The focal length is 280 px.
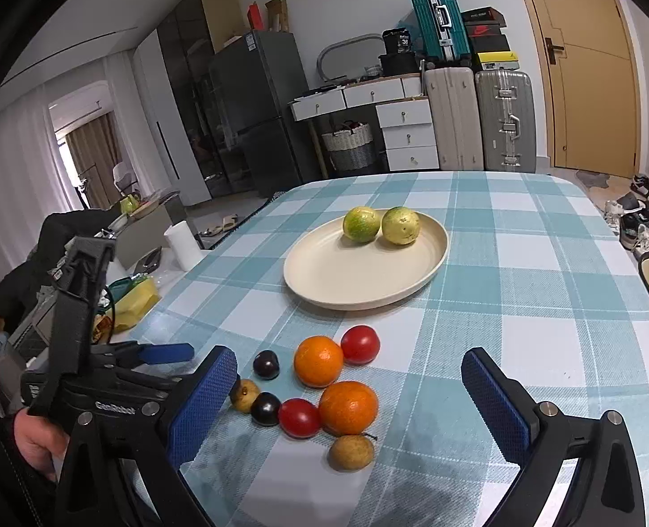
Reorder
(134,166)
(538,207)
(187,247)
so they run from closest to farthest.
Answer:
(538,207) < (187,247) < (134,166)

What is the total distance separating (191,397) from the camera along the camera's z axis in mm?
74

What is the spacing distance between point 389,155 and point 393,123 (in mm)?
230

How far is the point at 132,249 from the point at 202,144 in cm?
188.3

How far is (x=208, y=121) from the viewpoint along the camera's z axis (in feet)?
7.424

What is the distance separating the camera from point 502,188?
40.9 centimetres

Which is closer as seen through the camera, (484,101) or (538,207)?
(538,207)

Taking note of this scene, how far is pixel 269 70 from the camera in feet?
5.384

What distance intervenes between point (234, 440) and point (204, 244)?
6.265 ft

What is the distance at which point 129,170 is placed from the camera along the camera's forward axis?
3067mm

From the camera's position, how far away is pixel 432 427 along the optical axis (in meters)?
0.152

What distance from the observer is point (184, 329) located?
13.07 inches

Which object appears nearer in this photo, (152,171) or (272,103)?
(272,103)

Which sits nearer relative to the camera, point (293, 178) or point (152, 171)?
point (293, 178)

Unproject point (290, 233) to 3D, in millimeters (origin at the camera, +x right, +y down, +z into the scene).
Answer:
(-60, -52, 474)

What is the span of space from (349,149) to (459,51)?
1.012 metres

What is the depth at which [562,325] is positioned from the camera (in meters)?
0.169

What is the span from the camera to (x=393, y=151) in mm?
1664

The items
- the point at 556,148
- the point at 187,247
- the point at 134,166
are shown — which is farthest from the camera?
the point at 134,166

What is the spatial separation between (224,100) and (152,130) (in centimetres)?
142.7

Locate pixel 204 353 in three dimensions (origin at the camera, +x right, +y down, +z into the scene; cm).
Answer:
(-13.9, 10.1, 28.1)

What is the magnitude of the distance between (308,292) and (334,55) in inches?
87.37

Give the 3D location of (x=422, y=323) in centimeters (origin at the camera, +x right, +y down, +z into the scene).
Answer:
(8.7, 5.3, 23.2)
